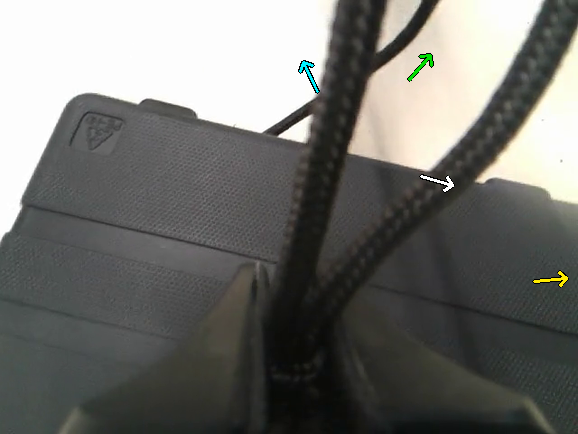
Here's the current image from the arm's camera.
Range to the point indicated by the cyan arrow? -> Looks like 297 millimetres.
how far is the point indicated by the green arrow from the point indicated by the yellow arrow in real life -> 168 millimetres
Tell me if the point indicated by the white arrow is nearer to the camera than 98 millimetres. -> yes
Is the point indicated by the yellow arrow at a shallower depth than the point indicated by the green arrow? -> yes
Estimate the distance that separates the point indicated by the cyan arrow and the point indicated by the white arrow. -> About 236 millimetres apart.
